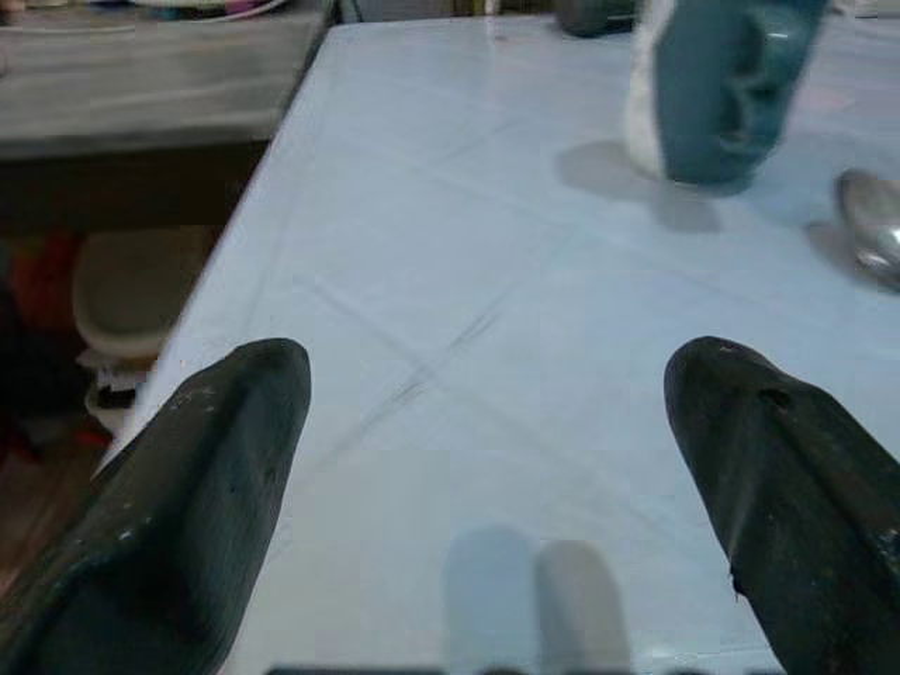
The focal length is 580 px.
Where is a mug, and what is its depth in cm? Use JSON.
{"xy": [724, 85], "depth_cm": 23.3}
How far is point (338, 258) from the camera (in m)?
0.254
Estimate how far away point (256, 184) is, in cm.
32.1
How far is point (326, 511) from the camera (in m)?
0.154
